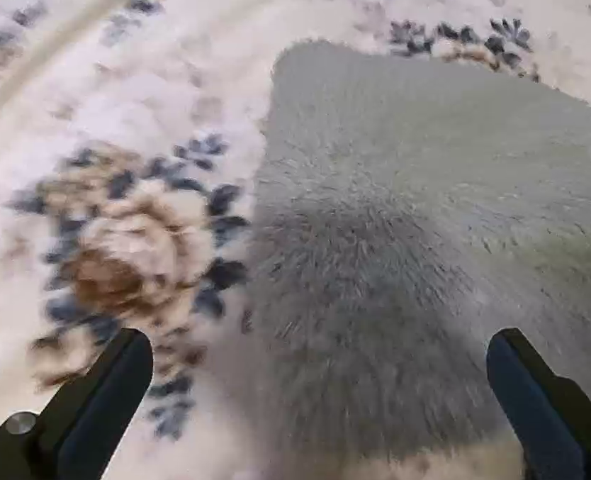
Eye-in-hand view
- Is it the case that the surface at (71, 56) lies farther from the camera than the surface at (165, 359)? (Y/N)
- Y
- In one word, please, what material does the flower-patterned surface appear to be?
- Fabric
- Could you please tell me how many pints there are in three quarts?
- There are six pints in three quarts.
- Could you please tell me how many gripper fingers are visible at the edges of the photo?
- Two gripper fingers are visible.
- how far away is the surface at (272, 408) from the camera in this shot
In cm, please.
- Depth: 24.8 cm.
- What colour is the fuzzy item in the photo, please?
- The fuzzy item is grey.
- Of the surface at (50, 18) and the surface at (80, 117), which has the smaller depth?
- It's the surface at (80, 117).
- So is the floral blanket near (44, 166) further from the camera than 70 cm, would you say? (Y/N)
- N
